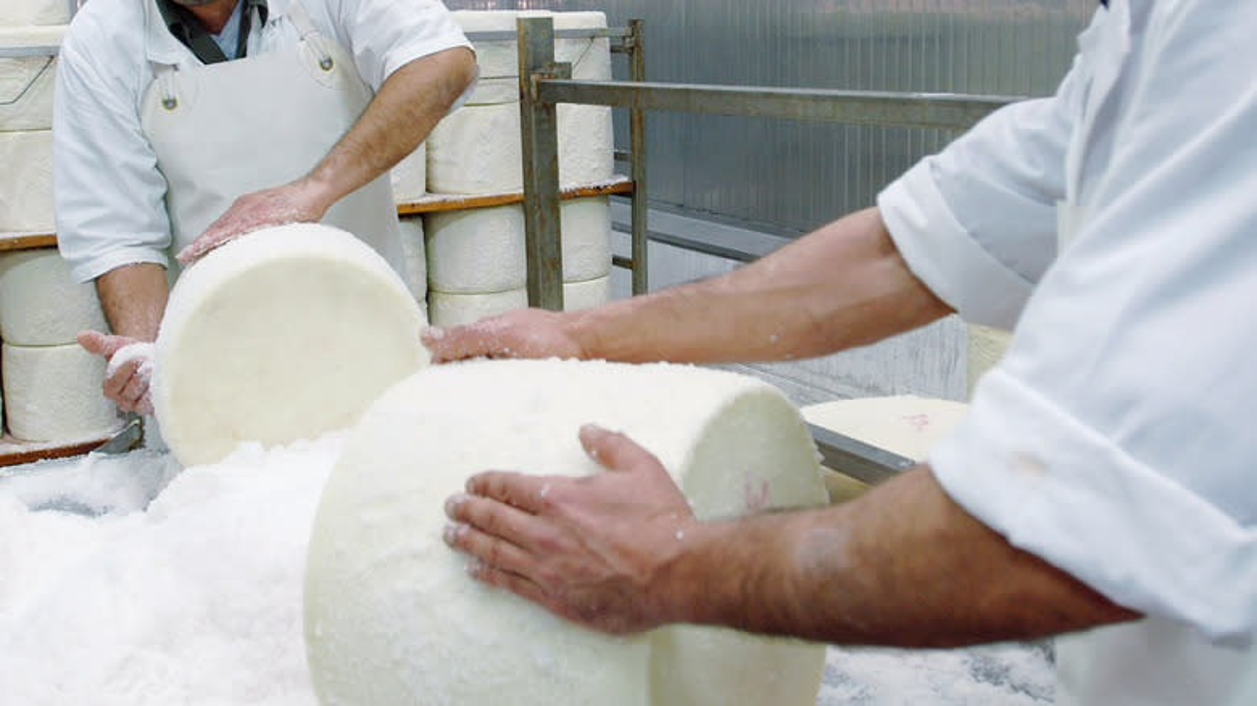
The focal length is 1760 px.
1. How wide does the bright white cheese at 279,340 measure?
Maybe 27 centimeters.
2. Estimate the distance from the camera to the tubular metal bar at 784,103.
The depth is 197 centimeters.
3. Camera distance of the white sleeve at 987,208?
About 144 centimeters.
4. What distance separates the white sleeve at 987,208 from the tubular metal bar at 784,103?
About 57 centimeters, straight-line.
